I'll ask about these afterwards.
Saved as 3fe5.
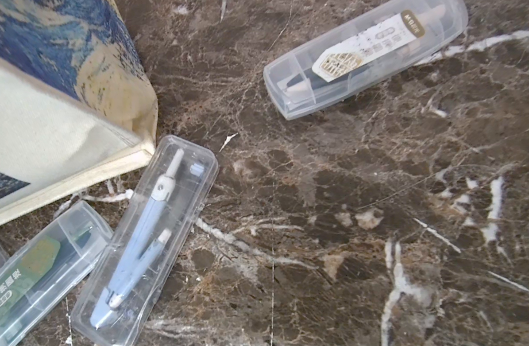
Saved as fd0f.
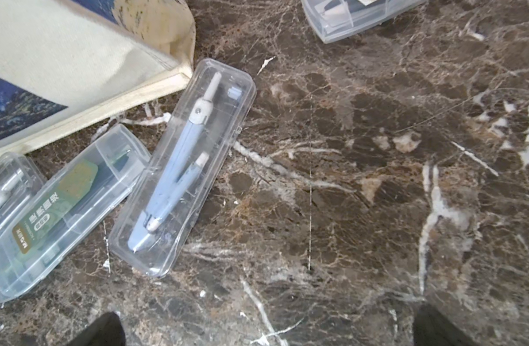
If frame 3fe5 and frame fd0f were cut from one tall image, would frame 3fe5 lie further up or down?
Up.

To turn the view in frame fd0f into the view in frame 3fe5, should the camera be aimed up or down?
Up.

